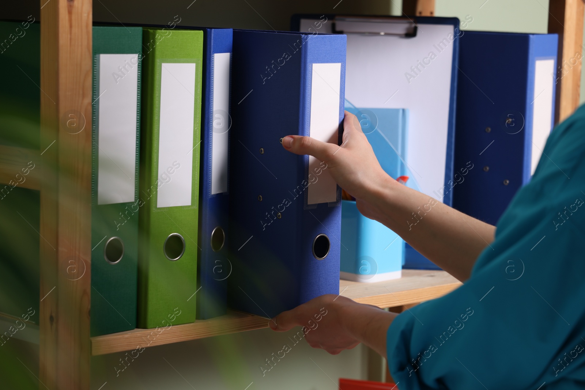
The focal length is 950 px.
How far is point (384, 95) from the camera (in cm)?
125.8
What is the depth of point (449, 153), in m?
1.279
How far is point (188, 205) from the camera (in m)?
1.002
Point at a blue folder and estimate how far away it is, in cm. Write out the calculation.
Position in the image: (215, 175)
Endpoints: (208, 318), (218, 30)
Apparent size = sqrt((218 - 208)^2 + (318 - 30)^2) = 288 px
Physical size: about 31.2 cm
Depth = focal length * physical size / apparent size = 950 * 31.2 / 288 = 102.9 cm
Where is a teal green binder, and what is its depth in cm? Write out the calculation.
Position in the image: (116, 178)
Endpoints: (111, 333), (118, 29)
Apparent size = sqrt((118 - 111)^2 + (333 - 29)^2) = 304 px
Physical size: about 30.6 cm
Depth = focal length * physical size / apparent size = 950 * 30.6 / 304 = 95.6 cm
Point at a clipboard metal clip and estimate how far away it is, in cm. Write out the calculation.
Position in the image: (375, 26)
Endpoints: (333, 24), (418, 29)
Apparent size = sqrt((418 - 333)^2 + (29 - 24)^2) = 85 px
Physical size: about 11.2 cm
Depth = focal length * physical size / apparent size = 950 * 11.2 / 85 = 125.2 cm
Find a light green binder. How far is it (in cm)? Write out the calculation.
Position in the image: (168, 175)
Endpoints: (166, 325), (173, 30)
Apparent size = sqrt((173 - 166)^2 + (325 - 30)^2) = 295 px
Physical size: about 30.7 cm
Depth = focal length * physical size / apparent size = 950 * 30.7 / 295 = 98.9 cm
